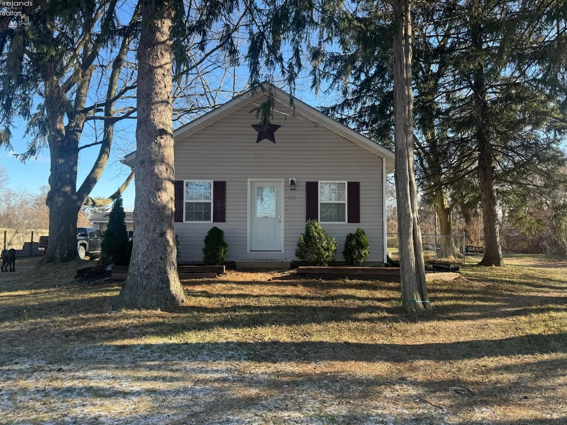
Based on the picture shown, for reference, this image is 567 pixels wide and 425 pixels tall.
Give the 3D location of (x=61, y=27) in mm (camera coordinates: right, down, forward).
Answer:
(-4262, -3566, 6674)

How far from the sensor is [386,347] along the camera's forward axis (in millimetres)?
4468

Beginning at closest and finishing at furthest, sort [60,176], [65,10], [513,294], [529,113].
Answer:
[65,10] → [513,294] → [529,113] → [60,176]

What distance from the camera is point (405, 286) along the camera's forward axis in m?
5.89

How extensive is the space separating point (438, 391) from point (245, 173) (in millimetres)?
7420

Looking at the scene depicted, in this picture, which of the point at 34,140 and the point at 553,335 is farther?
the point at 34,140

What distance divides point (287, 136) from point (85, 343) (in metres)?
7.12

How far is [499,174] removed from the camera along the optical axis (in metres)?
11.6

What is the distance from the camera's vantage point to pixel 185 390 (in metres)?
3.19

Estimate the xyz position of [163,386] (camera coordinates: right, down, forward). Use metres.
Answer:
(-1.13, 1.65, 3.27)

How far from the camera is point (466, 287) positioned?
7.98 meters

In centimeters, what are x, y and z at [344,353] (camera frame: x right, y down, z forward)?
(75, 172, 421)

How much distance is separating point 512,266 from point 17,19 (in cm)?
1648

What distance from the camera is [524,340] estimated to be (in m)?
4.73

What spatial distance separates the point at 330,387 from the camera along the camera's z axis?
10.9ft

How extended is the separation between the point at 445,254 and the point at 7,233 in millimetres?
20963

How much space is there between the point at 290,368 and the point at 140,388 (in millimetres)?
1499

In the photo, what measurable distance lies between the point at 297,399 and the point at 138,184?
13.6ft

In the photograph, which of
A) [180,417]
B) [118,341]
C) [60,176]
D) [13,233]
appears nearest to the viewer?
[180,417]

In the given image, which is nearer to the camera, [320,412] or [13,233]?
[320,412]

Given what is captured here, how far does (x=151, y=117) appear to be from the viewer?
5.73 metres

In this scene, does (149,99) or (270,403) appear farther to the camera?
(149,99)

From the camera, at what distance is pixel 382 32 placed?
20.4ft
